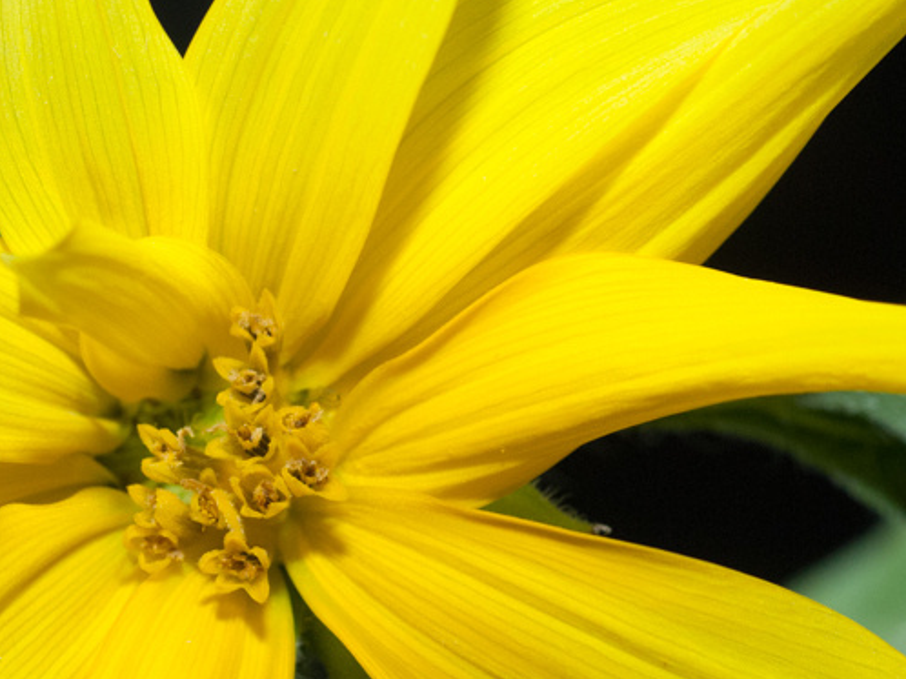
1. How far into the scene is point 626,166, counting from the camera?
approx. 9.3 centimeters
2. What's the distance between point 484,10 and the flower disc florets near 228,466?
approx. 2.3 centimeters
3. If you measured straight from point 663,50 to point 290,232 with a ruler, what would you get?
approx. 1.8 centimeters
